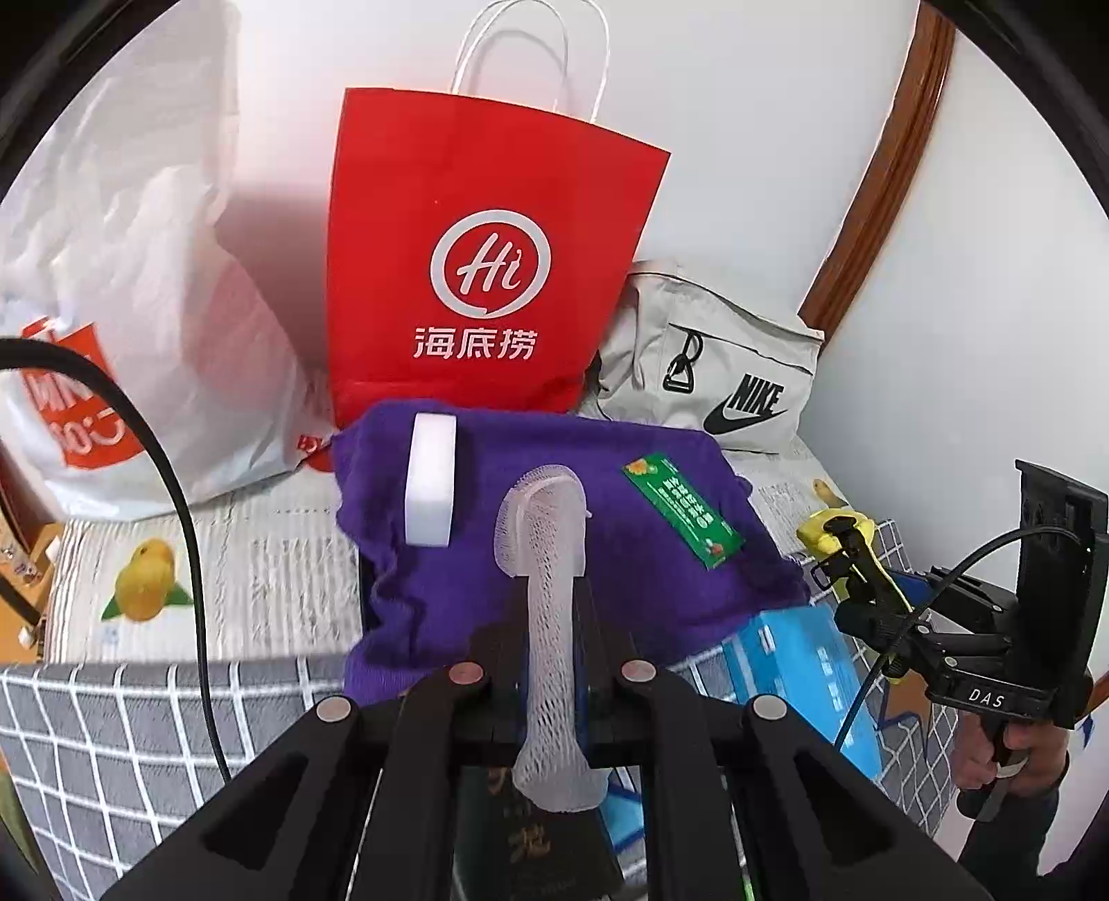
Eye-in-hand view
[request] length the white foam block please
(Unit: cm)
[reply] about 9.3 cm
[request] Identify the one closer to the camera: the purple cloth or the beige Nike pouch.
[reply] the purple cloth
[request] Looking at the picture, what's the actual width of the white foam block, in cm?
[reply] about 3.1 cm
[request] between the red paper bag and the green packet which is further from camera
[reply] the green packet
